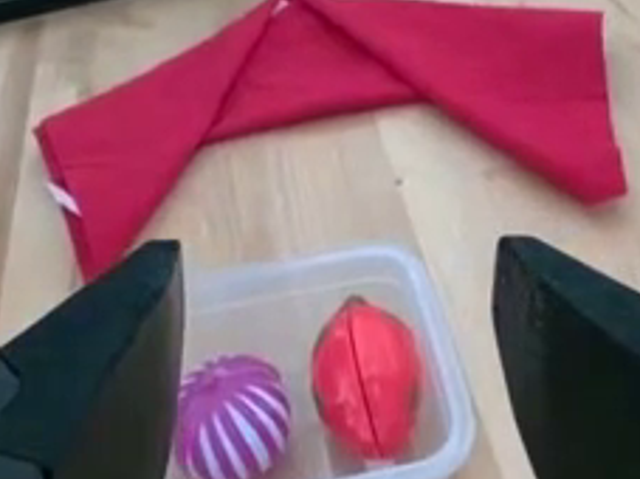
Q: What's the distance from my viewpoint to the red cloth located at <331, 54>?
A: 63.1 centimeters
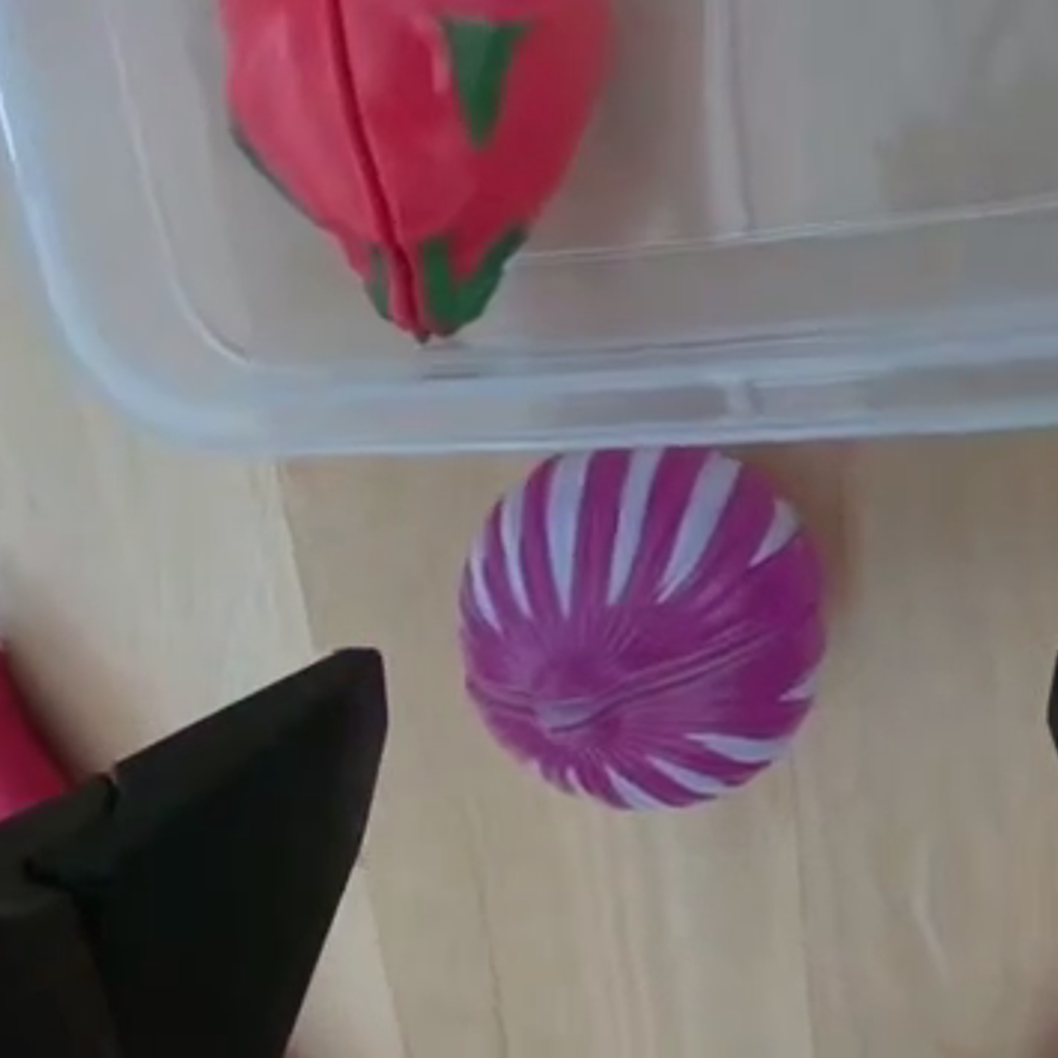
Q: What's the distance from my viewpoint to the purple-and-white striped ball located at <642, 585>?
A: 12.1 centimeters
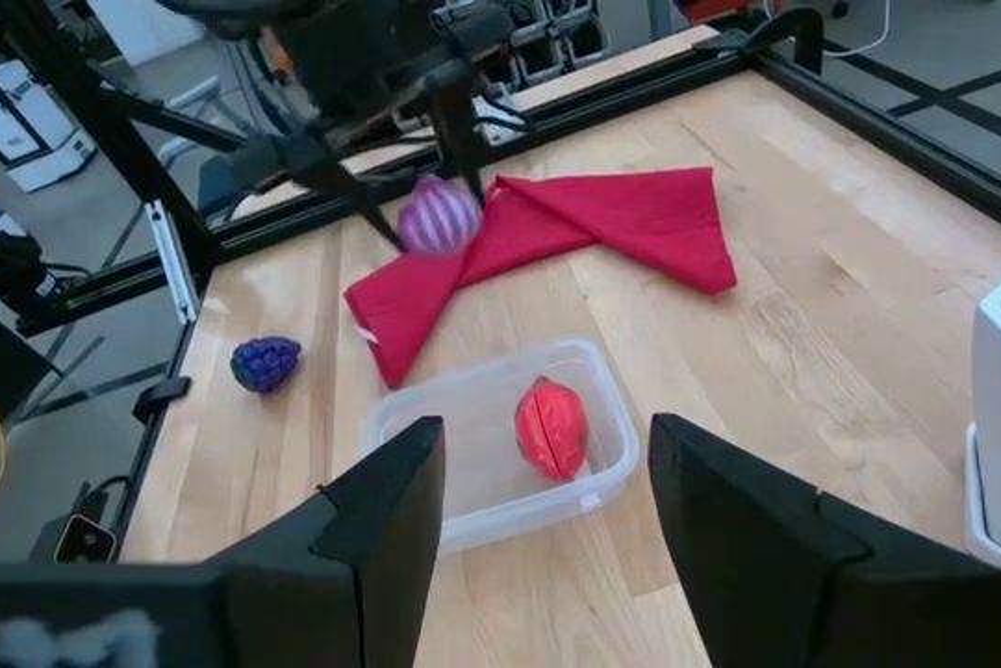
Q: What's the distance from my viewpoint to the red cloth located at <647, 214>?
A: 55.7 centimeters
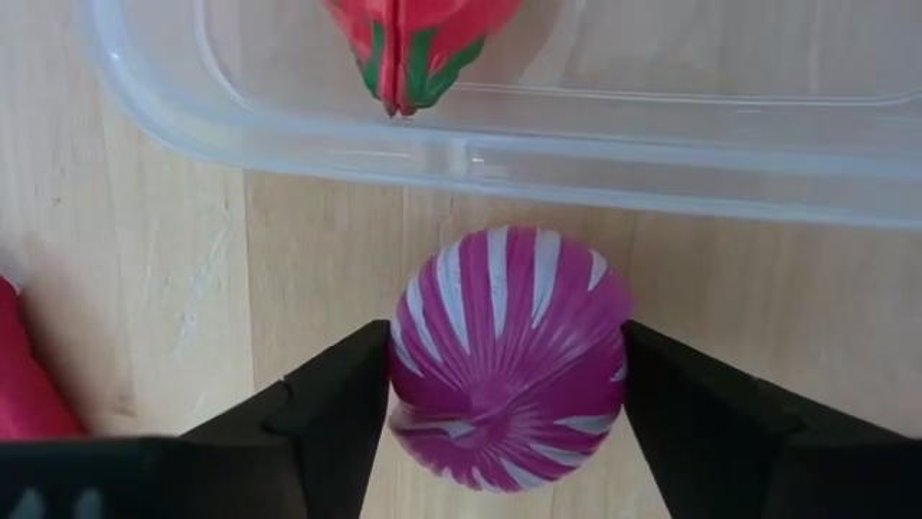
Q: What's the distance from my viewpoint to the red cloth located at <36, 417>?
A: 15.1 centimeters
